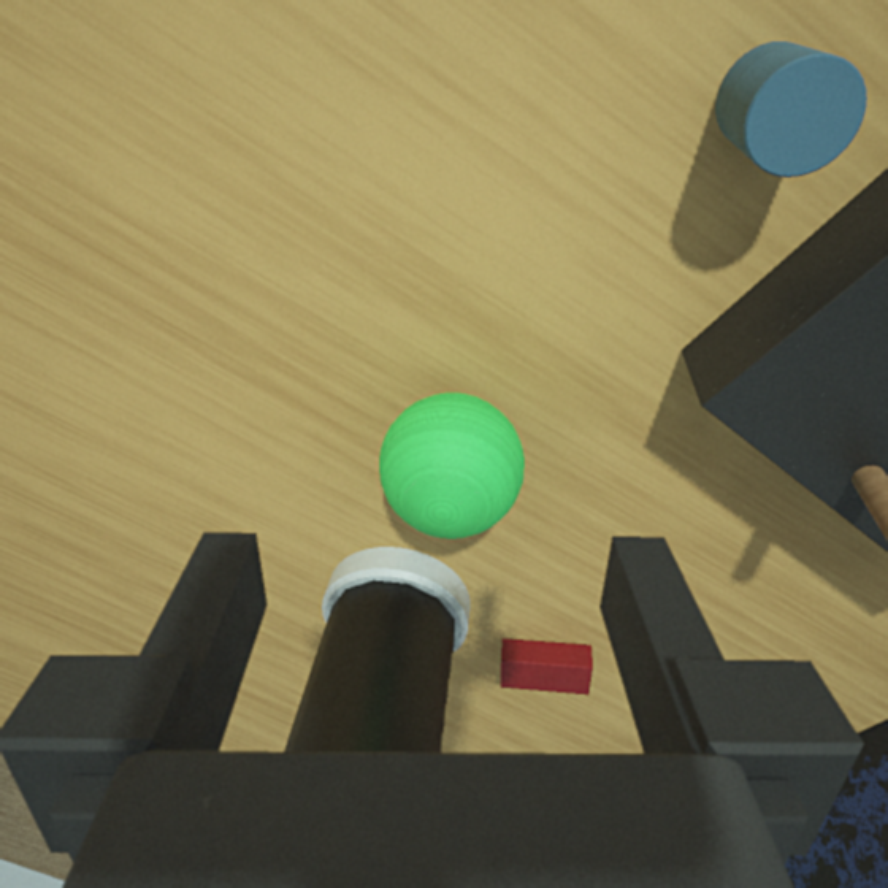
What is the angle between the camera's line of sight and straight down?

approx. 37 deg

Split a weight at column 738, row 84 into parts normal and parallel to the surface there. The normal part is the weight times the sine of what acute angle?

approx. 0 deg

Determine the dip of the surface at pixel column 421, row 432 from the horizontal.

approx. 65 deg

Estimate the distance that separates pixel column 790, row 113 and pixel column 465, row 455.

approx. 6.2 inches

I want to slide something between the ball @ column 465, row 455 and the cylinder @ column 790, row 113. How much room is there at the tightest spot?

approx. 5.2 inches

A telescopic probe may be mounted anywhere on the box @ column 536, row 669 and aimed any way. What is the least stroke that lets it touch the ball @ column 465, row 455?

approx. 5.3 inches

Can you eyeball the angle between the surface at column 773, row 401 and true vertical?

approx. 90 deg

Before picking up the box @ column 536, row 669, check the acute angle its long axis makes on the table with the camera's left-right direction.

approx. 3 deg

